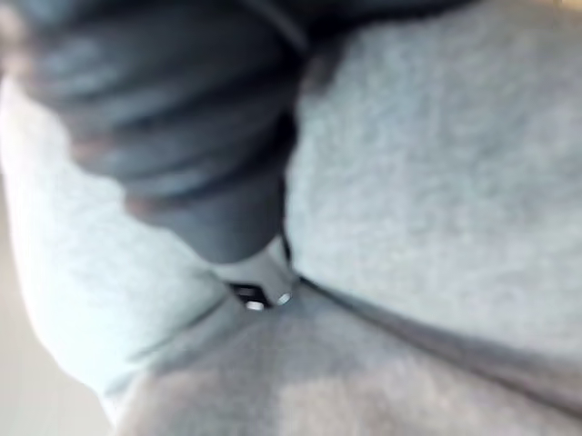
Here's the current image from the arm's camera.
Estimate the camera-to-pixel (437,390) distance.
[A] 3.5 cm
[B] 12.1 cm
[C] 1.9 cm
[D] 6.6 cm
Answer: D
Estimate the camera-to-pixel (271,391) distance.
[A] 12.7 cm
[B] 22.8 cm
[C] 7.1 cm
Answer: C
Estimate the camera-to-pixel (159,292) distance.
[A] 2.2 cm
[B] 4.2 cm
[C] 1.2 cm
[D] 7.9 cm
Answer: D
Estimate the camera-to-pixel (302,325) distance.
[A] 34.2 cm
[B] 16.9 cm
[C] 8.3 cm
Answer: C
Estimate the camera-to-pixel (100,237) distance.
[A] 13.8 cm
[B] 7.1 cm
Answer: B
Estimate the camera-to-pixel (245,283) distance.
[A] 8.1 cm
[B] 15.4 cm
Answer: A
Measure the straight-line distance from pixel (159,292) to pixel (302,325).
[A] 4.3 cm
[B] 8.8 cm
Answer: A
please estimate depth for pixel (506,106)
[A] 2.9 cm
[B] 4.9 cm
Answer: B
